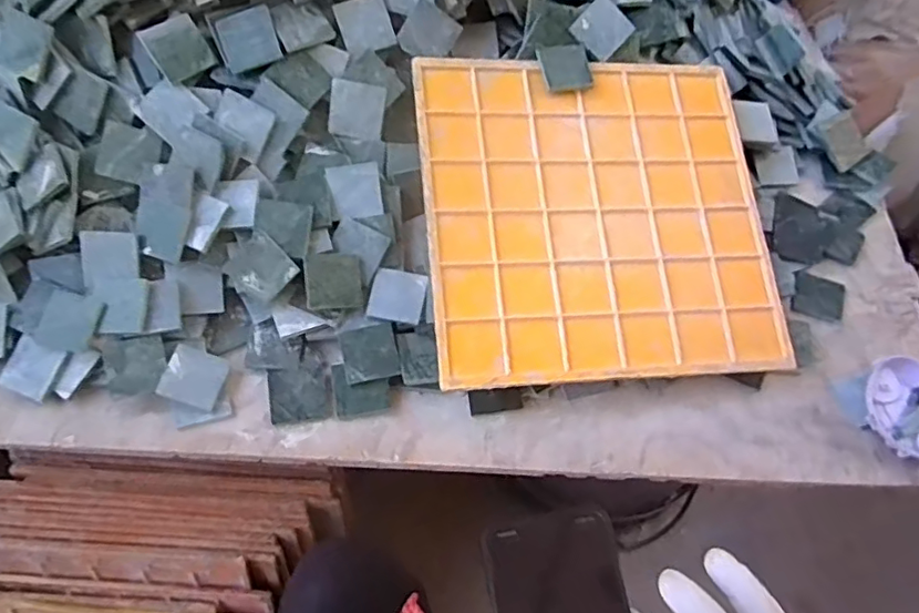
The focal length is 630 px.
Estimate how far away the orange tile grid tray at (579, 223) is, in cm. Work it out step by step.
Opposite edges: (427, 228), (763, 231)
Physical size ≈ 31.3 cm
Size in pixels = sqrt((763 - 427)^2 + (231 - 228)^2) = 336 px
Distance from the camera = focal length * physical size / size in pixels = 630 * 31.3 / 336 = 58.7 cm
